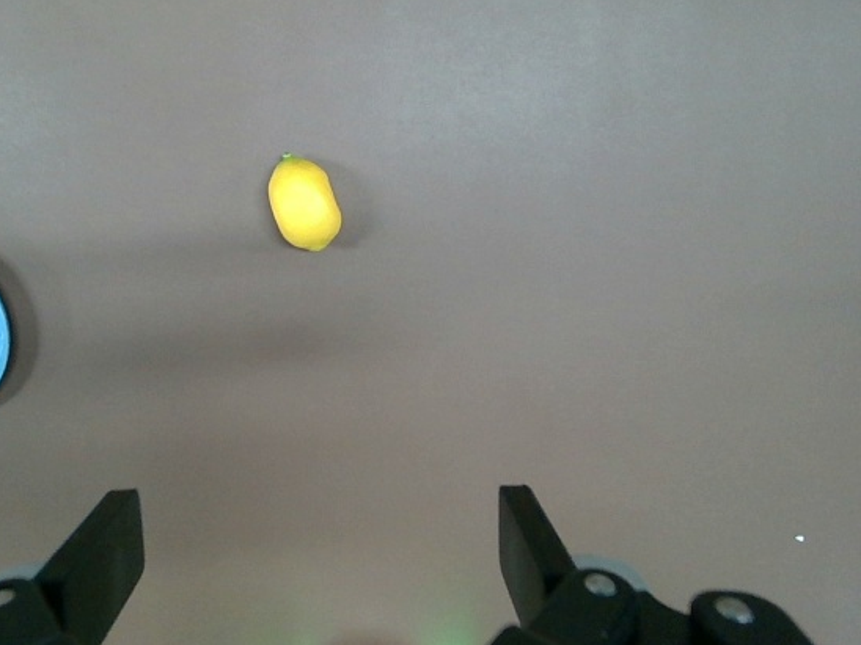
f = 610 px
### Does hugging the right side of the frame give more or less clearance from the lemon than hugging the left side?
A) less
B) more
B

### Tapping the lemon on its right edge sends it which way, toward the centre or away from the centre of the image?
A) away from the centre
B) toward the centre
A

